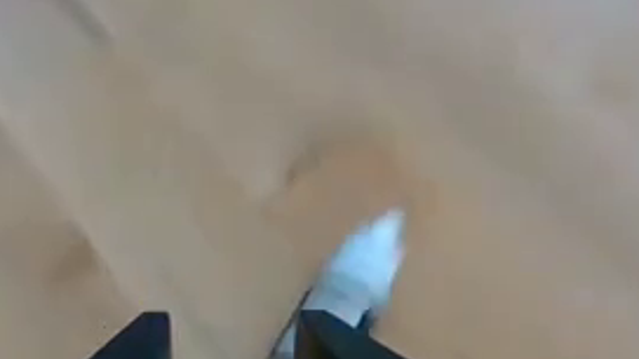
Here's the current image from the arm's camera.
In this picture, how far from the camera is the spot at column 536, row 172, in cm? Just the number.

22

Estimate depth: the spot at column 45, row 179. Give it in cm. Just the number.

23

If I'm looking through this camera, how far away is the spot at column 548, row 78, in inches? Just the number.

9

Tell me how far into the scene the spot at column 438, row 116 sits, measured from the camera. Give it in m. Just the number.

0.23

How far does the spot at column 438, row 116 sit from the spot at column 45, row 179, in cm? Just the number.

12

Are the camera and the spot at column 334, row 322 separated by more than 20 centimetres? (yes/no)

no

